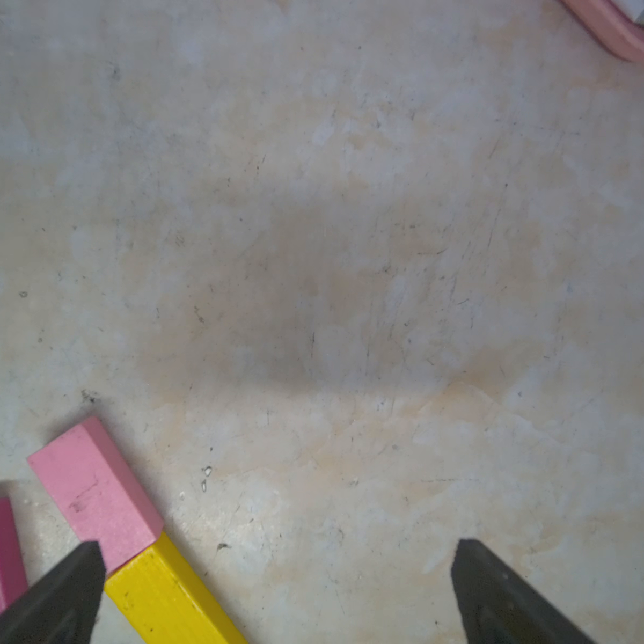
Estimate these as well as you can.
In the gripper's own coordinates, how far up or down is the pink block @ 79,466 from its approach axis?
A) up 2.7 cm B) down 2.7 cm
B
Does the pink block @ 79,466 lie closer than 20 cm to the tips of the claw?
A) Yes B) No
A
